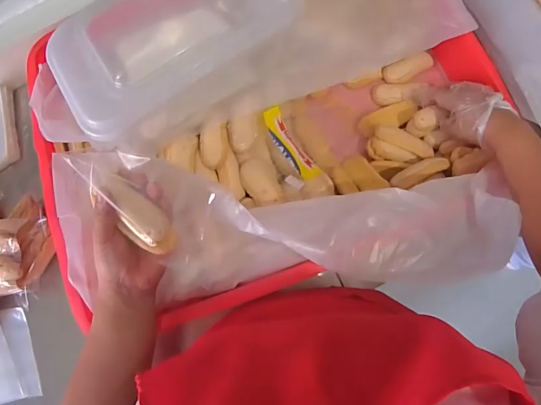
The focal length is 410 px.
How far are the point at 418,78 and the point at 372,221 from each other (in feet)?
1.030

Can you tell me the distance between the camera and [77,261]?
1.277ft

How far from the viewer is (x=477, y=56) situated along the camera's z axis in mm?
494

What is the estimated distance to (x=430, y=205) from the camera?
0.412 meters

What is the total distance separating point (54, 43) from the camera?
35.4 centimetres

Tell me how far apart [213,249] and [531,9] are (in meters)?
0.646

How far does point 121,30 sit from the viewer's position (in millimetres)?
429

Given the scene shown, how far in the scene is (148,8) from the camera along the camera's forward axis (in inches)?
16.46

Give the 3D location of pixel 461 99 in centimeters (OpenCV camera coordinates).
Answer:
(24.2, -13.5, 46.8)

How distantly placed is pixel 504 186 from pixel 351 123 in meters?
0.224

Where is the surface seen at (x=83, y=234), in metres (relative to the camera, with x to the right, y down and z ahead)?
(-0.202, 0.033, 0.403)

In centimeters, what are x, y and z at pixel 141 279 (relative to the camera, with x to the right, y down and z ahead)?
(-12.5, 7.2, 37.2)

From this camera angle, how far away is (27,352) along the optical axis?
47.4 centimetres

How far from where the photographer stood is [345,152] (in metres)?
0.534

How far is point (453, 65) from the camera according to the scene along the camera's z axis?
0.542m
